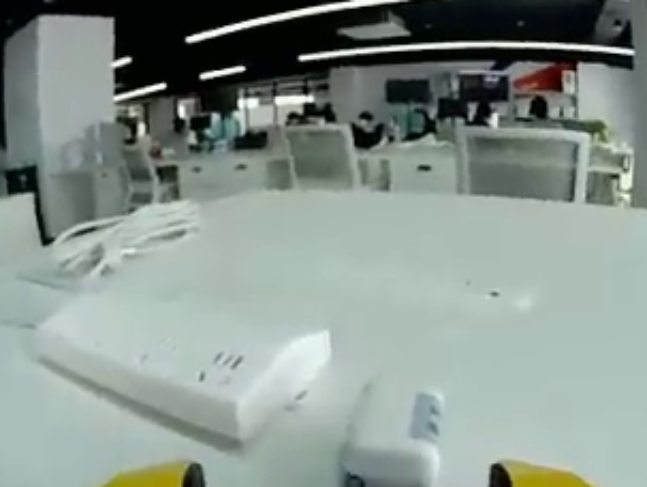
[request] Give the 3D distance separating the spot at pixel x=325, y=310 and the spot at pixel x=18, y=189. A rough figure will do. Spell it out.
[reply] four thousand six hundred sixty-two millimetres
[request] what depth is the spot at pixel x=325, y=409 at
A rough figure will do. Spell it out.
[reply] two hundred thirty-three millimetres
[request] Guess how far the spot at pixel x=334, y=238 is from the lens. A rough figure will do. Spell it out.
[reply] six hundred three millimetres
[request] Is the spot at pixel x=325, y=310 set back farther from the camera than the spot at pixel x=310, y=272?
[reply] no
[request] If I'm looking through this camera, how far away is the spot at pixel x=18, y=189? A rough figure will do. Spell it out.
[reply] three thousand seven hundred ninety millimetres
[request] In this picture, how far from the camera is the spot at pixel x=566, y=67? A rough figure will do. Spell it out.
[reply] four thousand six hundred two millimetres
